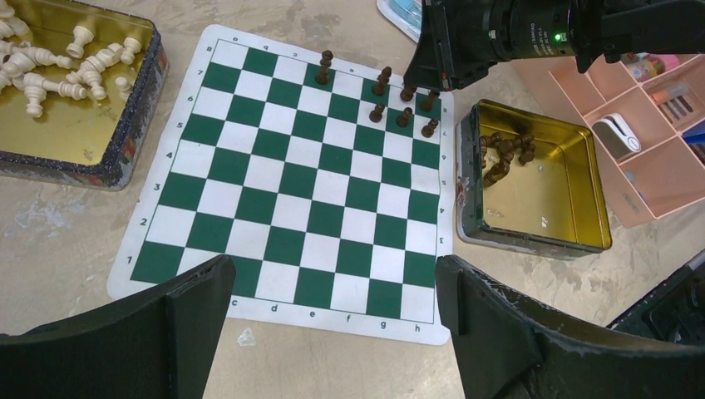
(1) How far off is the board located at (294, 187) from the shiny gold rectangular tin located at (537, 214)?
Solution: 31.0 centimetres.
(2) Does the board fit in 77 centimetres of space side to side? True or false?
Solution: True.
(3) Which sits further from the lens, the shiny gold rectangular tin located at (537, 214) or the board?
Solution: The shiny gold rectangular tin.
